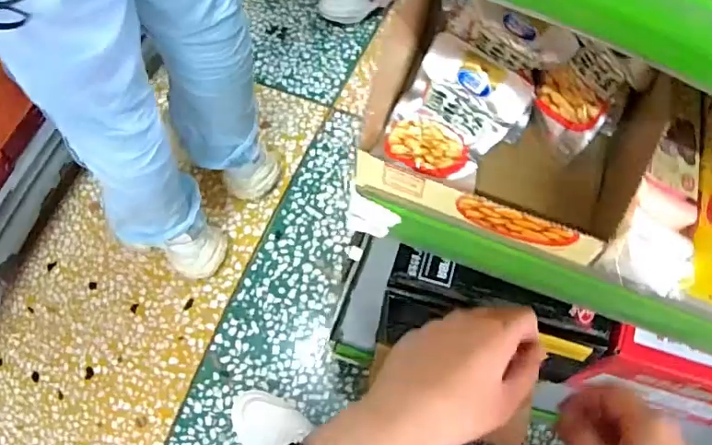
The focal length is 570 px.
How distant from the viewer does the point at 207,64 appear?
0.66 meters

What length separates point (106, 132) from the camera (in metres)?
0.56

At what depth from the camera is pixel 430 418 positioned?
30.4 centimetres

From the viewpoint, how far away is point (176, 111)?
75.3 cm

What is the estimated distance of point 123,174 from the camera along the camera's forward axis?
0.62 meters

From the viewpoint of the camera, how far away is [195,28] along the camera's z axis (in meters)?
0.59

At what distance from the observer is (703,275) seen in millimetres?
374

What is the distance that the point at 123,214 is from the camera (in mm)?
698

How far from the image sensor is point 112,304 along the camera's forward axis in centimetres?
85.8
